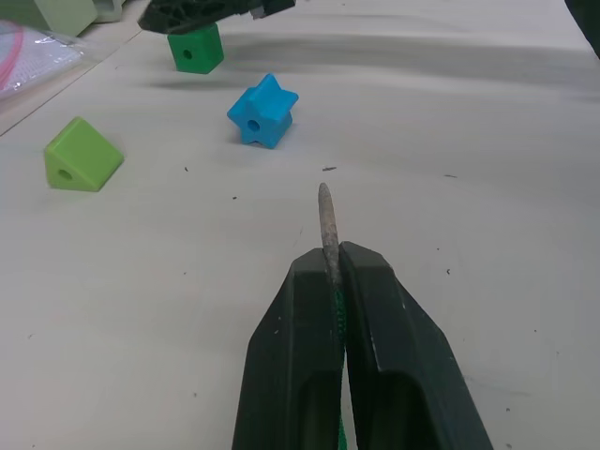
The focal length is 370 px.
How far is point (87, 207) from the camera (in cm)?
18.9
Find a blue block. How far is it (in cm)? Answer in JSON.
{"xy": [261, 111], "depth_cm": 19.4}
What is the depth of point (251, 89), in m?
0.199
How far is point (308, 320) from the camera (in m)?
0.066
